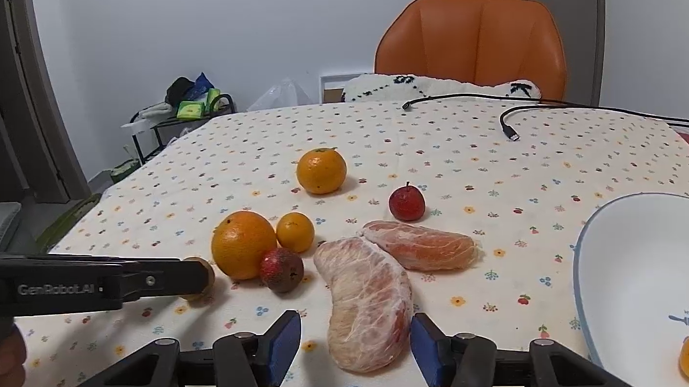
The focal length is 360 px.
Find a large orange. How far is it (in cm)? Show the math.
Pixel: (242, 237)
Endpoints: (223, 272), (260, 215)
Apparent size = sqrt((260 - 223)^2 + (272 - 215)^2) = 68 px
Real size ≈ 4.1 cm
Depth = focal length * real size / apparent size = 360 * 4.1 / 68 = 21.7 cm
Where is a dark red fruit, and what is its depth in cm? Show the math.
Pixel: (280, 265)
Endpoints: (282, 247), (282, 292)
Apparent size = 292 - 247 = 45 px
Real size ≈ 2.5 cm
Depth = focal length * real size / apparent size = 360 * 2.5 / 45 = 20.0 cm
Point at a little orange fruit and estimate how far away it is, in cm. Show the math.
Pixel: (294, 228)
Endpoints: (277, 223), (313, 239)
Apparent size = sqrt((313 - 277)^2 + (239 - 223)^2) = 39 px
Real size ≈ 2.5 cm
Depth = focal length * real size / apparent size = 360 * 2.5 / 39 = 23.1 cm
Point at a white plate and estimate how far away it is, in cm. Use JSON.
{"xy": [653, 263], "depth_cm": 16.7}
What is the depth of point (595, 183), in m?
0.263
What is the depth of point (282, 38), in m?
1.569
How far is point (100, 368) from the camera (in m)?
0.165
